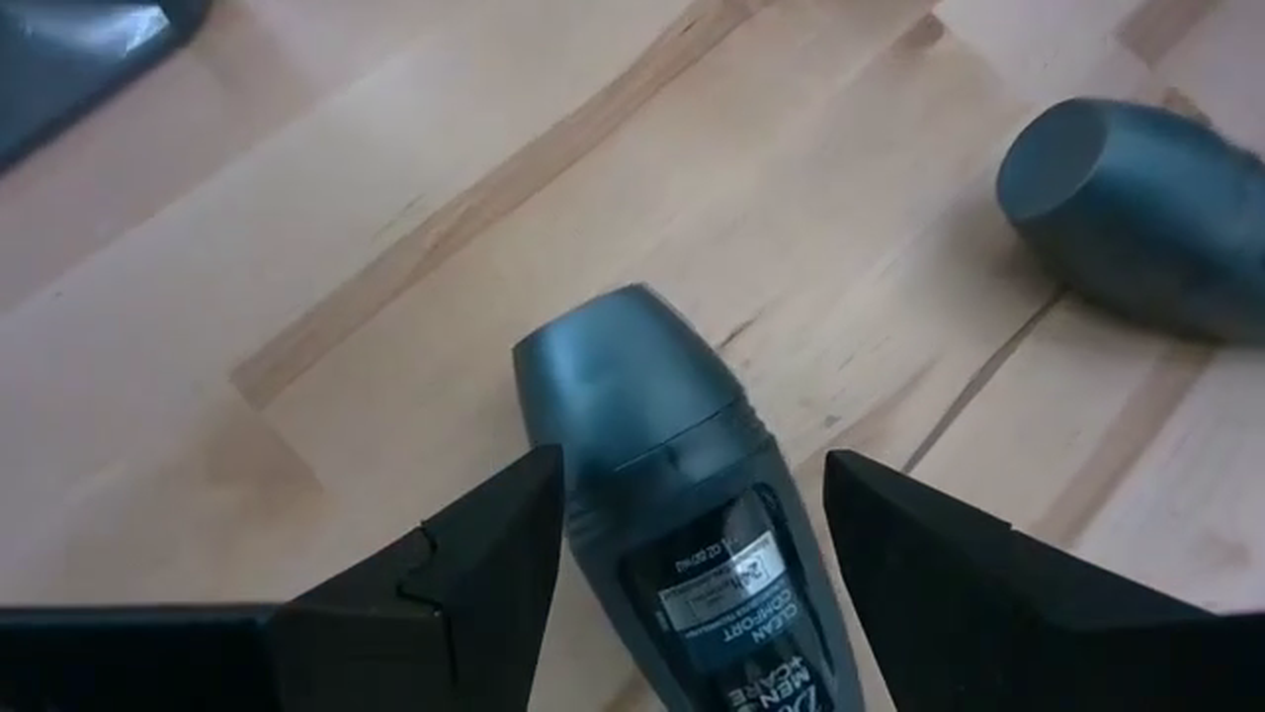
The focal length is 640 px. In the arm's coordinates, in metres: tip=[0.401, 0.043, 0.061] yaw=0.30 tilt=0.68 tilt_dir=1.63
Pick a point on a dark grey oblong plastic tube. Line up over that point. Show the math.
Dark grey oblong plastic tube: at (1131, 190)
Where the gripper would land: (694, 475)
Offset right in the picture: about 0.101 m
Offset up in the picture: about 0.065 m
Picture right, in the arm's axes = (cos(yaw), sin(yaw)) = (cos(0.30), sin(0.30)) = (0.955, 0.296)
Picture up, in the arm's axes = (-sin(yaw), cos(yaw)) = (-0.296, 0.955)
Move = offset right * picture right + offset up * picture up = 0.101 * (0.955, 0.296) + 0.065 * (-0.296, 0.955) = (0.077, 0.092) m
New position = tip + move = (0.401, 0.043) + (0.077, 0.092) = (0.478, 0.135) m
Length of the move = sqrt(0.077^2 + 0.092^2) = 0.120 m
Lined up to begin with (within 0.02 m)? 0.120 >= 0.02, so no
